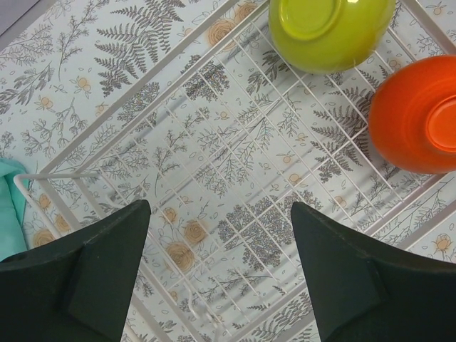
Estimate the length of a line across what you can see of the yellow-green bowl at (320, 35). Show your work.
Actual span: about 9.8 cm
Edges: (272, 37), (380, 37)
Apparent span = 380 - 272 = 108 px
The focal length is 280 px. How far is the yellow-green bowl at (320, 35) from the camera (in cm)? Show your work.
Depth = focal length * actual span / apparent span = 280 * 9.8 / 108 = 25.4 cm
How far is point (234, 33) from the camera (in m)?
0.347
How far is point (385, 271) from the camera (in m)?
0.066
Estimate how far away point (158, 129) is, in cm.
35.9
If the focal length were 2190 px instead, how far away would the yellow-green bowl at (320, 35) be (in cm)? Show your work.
Depth = focal length * actual span / apparent span = 2190 * 9.8 / 108 = 198.7 cm
